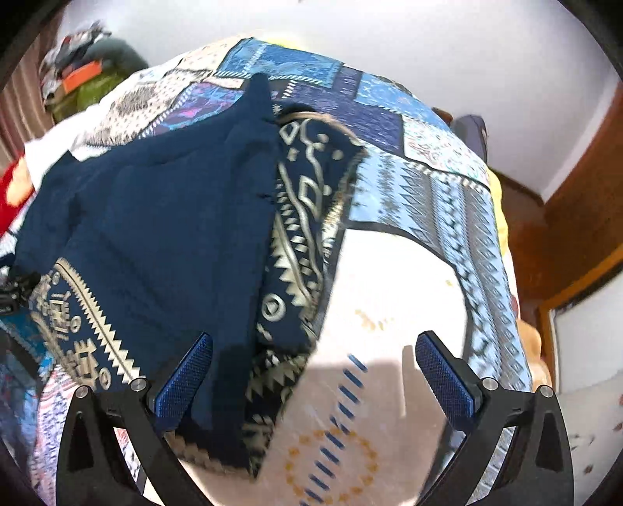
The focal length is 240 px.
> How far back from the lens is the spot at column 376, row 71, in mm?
920 mm
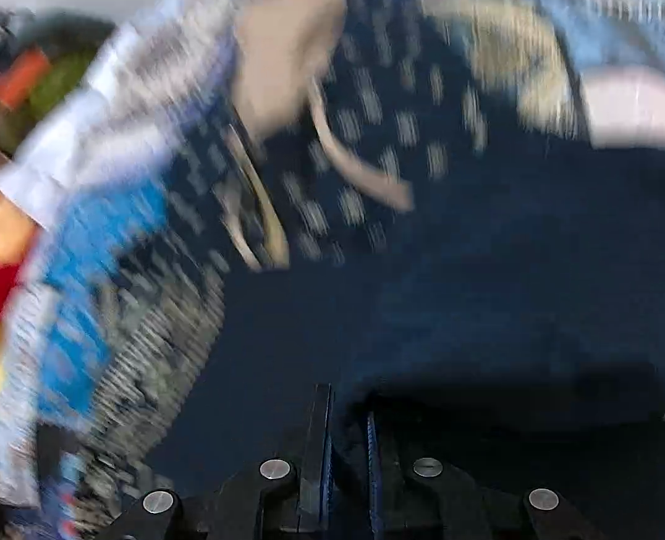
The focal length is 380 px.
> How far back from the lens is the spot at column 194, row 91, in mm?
390 mm
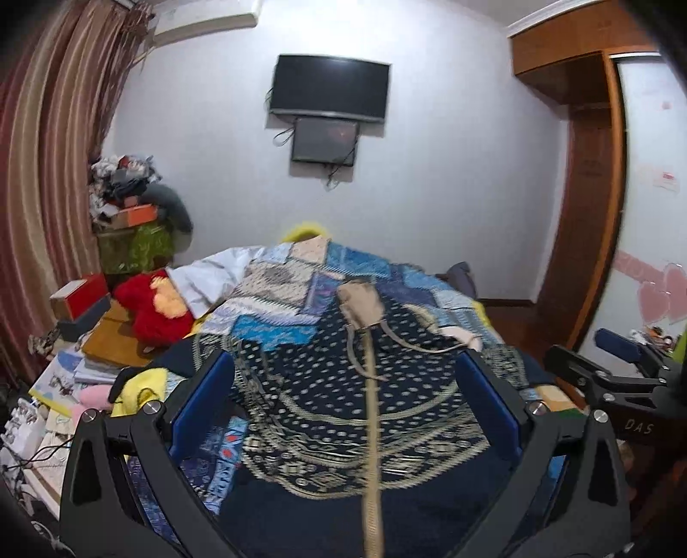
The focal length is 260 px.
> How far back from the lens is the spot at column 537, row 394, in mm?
394 mm
